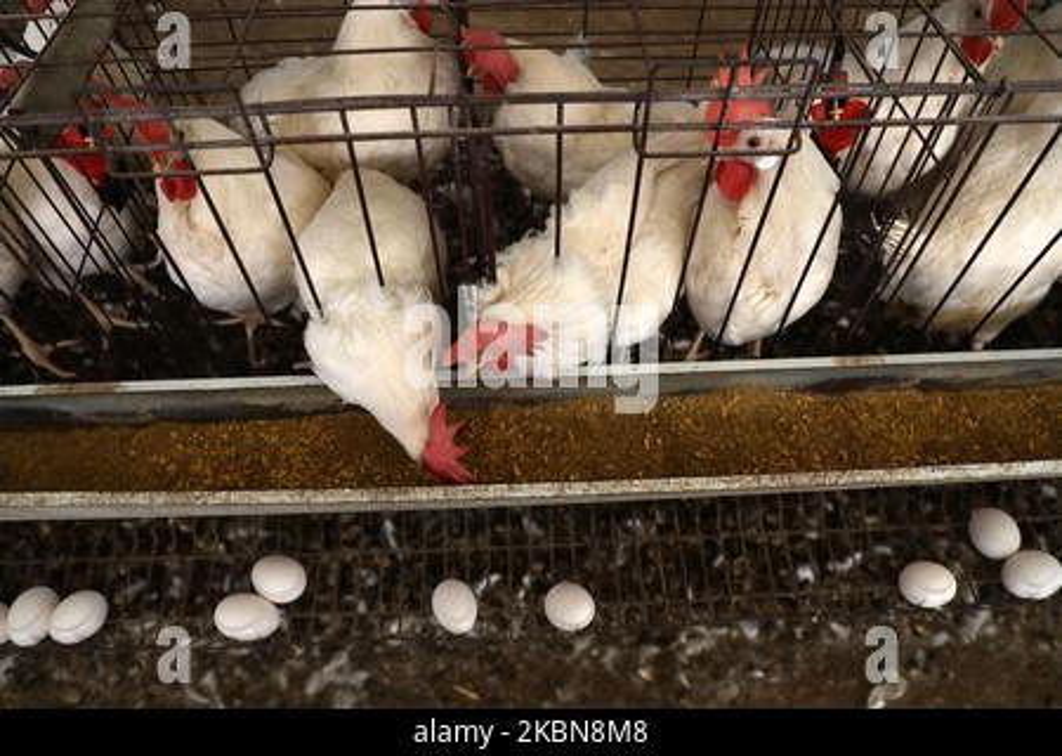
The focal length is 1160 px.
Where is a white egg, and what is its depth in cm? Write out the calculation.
Pixel: (246, 617)
Edges: (215, 615), (279, 620)
Size in the image = √((279 − 215)² + (620 − 615)²) = 64 px
Physical size ≈ 5.6 cm
Depth = focal length × physical size / size in the image = 1160 × 5.6 / 64 = 101.5 cm
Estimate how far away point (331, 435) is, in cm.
102.2
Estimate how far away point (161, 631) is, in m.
1.03
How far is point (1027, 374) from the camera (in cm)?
103.0
